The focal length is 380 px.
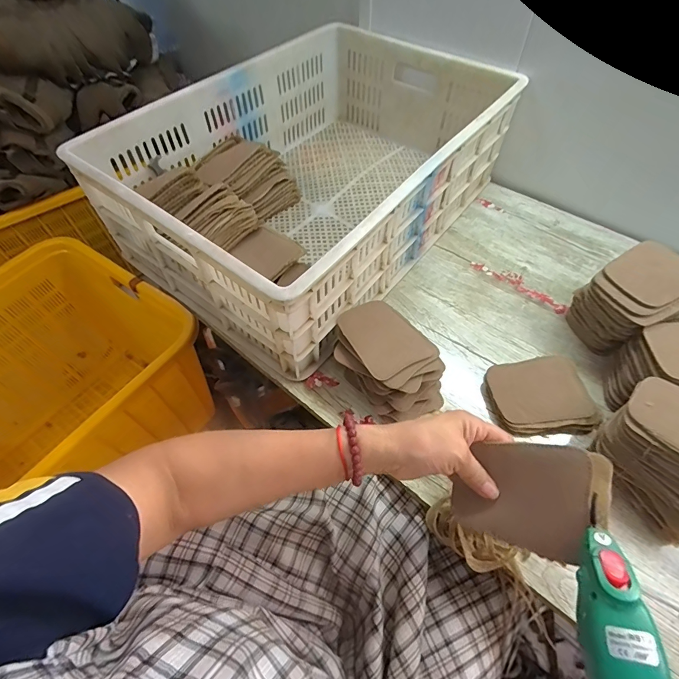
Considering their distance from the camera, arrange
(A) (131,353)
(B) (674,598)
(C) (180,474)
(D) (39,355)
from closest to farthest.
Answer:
(C) (180,474)
(B) (674,598)
(D) (39,355)
(A) (131,353)

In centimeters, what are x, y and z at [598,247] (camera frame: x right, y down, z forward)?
(46.3, -16.5, 68.3)

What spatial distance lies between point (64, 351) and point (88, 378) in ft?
0.387

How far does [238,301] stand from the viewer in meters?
0.463

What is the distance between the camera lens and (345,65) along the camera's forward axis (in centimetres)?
84.4

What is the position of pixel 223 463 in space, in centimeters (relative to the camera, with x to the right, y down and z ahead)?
(-9.5, 10.2, 31.4)

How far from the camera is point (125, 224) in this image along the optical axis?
0.561 m

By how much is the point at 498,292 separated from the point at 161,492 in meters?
0.542

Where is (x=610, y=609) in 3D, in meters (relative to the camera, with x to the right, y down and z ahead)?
(0.173, 0.172, 0.244)

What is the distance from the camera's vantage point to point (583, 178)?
738 millimetres

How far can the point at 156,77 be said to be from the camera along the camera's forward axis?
1310 millimetres

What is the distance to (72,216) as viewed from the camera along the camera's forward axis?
3.815 ft

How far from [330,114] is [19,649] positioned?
40.24 inches

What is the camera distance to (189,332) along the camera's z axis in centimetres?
74.8

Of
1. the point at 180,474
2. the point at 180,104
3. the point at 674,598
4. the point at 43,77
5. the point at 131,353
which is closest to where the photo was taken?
the point at 180,474

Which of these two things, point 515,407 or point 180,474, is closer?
point 180,474

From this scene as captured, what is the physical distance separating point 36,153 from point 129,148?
2.225 feet

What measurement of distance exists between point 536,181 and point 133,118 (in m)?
0.731

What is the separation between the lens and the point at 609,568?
0.835 ft

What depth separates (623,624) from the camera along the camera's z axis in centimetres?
23.8

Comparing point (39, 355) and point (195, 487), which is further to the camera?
point (39, 355)

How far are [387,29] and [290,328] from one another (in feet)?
2.503
